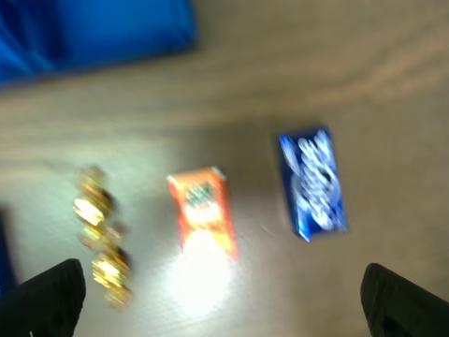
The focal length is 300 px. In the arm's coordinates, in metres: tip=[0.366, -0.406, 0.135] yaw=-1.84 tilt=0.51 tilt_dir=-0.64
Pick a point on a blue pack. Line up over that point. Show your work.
Blue pack: pixel (313, 183)
Where the gripper would land: (192, 221)
Error right in the picture ~ 0.082 m
Error up in the picture ~ 0.028 m
Picture right, in the arm's axes = (cos(yaw), sin(yaw)) = (cos(-1.84), sin(-1.84)) = (-0.266, -0.964)
Picture up, in the arm's axes = (-sin(yaw), cos(yaw)) = (0.964, -0.266)
Move = error right * picture right + error up * picture up = 0.082 * (-0.266, -0.964) + 0.028 * (0.964, -0.266) = (0.005, -0.086) m
New position = tip + move = (0.366, -0.406) + (0.005, -0.086) = (0.371, -0.492) m
Length of the move = sqrt(0.005**2 + (-0.086)**2) = 0.086 m
Already lined up (within 0.02 m)? 0.086 >= 0.02, so no
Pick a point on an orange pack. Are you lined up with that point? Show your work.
Orange pack: pixel (201, 211)
Where the gripper would land: (192, 221)
Error right in the picture ~ 0.005 m
Error up in the picture ~ 0.007 m
Picture right, in the arm's axes = (cos(yaw), sin(yaw)) = (cos(-1.84), sin(-1.84)) = (-0.266, -0.964)
Picture up, in the arm's axes = (-sin(yaw), cos(yaw)) = (0.964, -0.266)
Move = error right * picture right + error up * picture up = 0.005 * (-0.266, -0.964) + 0.007 * (0.964, -0.266) = (0.005, -0.007) m
New position = tip + move = (0.366, -0.406) + (0.005, -0.007) = (0.371, -0.413) m
Length of the move = sqrt(0.005**2 + (-0.007)**2) = 0.009 m
Lined up (within 0.02 m)? 0.009 < 0.02, so yes
